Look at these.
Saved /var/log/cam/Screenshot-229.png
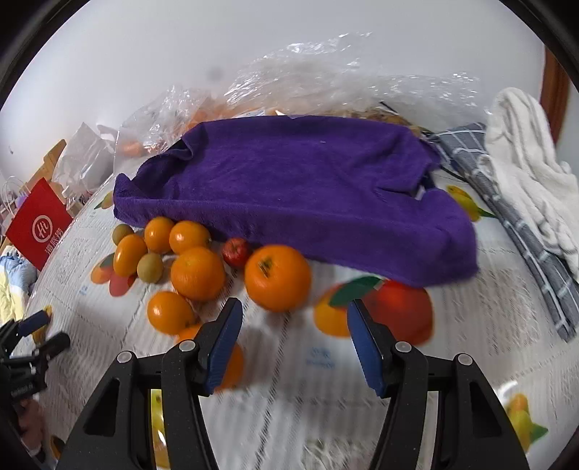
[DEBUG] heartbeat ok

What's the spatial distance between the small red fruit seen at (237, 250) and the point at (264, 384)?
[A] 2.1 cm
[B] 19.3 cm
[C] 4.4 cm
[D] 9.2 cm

D

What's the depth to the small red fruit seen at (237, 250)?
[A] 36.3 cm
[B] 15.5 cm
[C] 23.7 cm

B

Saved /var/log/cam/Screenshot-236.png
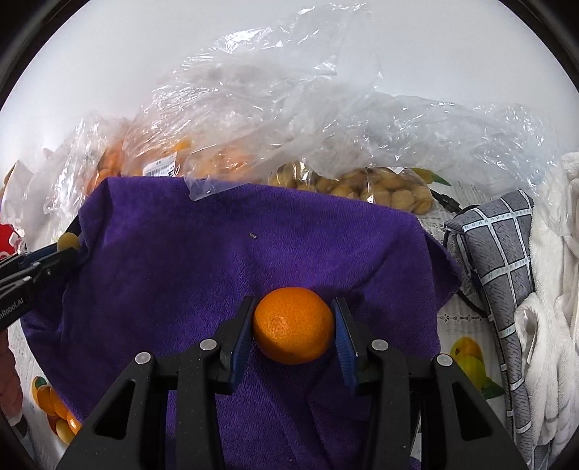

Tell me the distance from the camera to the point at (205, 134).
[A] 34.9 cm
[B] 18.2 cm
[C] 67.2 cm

B

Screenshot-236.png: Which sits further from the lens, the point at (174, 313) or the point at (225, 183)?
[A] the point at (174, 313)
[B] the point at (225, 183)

B

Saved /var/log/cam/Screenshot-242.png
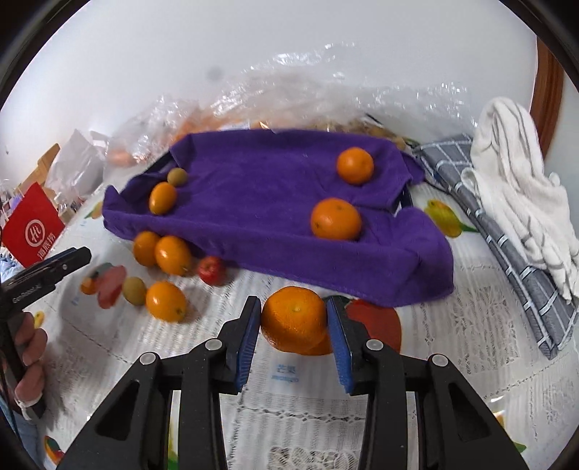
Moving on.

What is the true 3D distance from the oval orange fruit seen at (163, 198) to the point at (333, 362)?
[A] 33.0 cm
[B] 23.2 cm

B

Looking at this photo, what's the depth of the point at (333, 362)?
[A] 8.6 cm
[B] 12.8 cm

B

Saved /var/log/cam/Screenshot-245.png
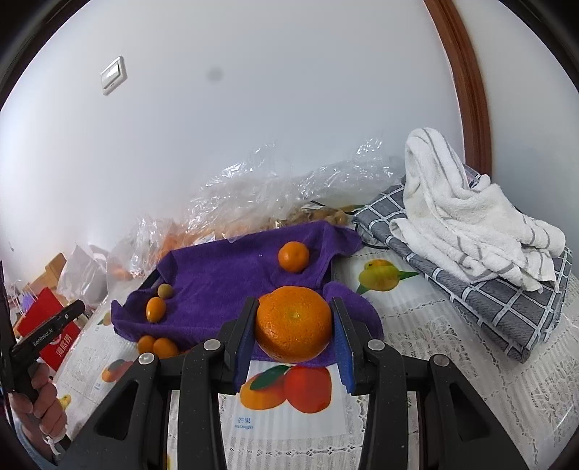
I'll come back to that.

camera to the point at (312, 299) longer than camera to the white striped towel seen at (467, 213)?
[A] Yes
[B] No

B

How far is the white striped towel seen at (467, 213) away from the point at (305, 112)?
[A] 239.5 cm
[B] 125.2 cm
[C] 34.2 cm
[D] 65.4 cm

C

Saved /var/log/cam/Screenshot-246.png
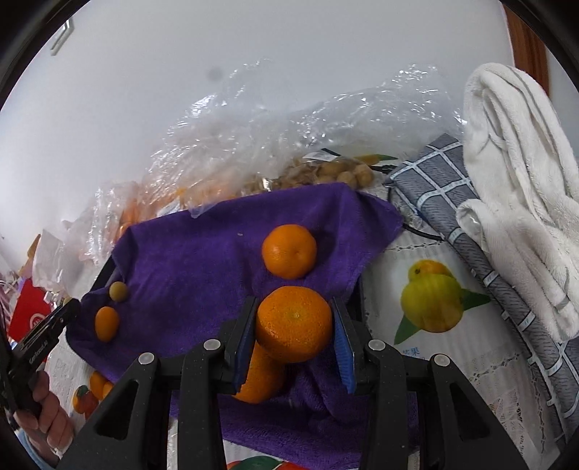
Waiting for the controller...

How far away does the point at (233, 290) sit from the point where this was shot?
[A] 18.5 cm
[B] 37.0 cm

A

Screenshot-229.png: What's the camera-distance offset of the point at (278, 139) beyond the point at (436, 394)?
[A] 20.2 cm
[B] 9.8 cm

A

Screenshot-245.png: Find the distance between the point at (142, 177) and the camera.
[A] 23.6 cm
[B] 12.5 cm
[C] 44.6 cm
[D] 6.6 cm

C

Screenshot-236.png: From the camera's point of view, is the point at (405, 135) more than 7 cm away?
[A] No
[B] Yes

B

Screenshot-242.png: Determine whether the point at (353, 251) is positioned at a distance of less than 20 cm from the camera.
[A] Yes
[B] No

A

